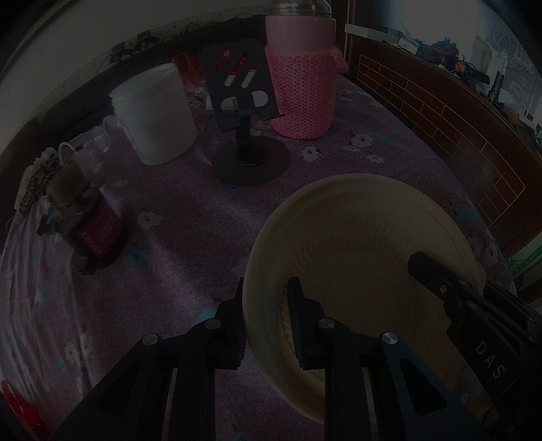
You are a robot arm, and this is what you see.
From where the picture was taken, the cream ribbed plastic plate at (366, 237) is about 14.0 centimetres away.
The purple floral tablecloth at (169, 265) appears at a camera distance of 15.0 centimetres.
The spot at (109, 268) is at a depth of 14.9 centimetres.
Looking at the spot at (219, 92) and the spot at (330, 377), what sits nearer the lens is the spot at (330, 377).
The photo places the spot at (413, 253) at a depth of 12.6 centimetres.
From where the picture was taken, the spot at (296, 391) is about 6.9 centimetres away.
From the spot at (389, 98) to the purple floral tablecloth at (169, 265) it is 103.8 centimetres.
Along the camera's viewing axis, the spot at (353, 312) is 12.9 centimetres out.
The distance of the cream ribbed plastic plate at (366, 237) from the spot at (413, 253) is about 4.0 centimetres.
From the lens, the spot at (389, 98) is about 69.8 centimetres away.
